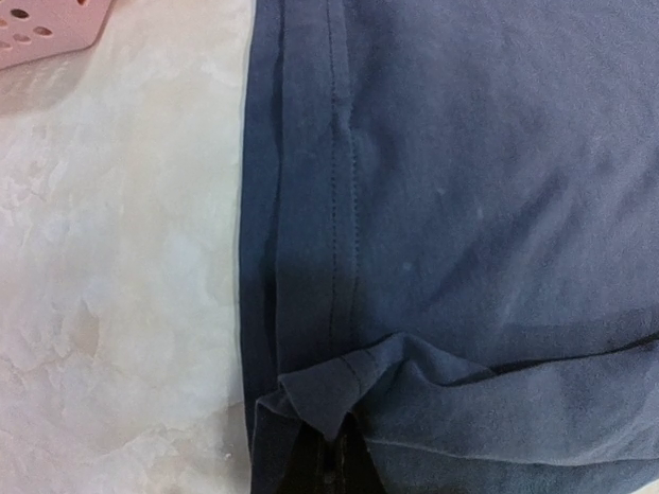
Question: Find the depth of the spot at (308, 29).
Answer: It's roughly 11.4 centimeters from the lens.

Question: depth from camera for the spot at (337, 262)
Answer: The camera is 10.7 centimeters from the spot at (337, 262).

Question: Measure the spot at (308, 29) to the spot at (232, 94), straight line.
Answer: My estimate is 3.7 centimeters.

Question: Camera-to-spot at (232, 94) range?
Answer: The spot at (232, 94) sits about 11.5 centimeters away.

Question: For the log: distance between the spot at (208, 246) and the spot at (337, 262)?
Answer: About 4.2 centimeters.

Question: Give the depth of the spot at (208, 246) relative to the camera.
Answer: About 11.2 centimeters.

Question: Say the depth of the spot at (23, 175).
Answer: It's about 11.7 centimeters away.

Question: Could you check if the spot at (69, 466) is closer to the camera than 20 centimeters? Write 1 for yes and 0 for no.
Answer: 1

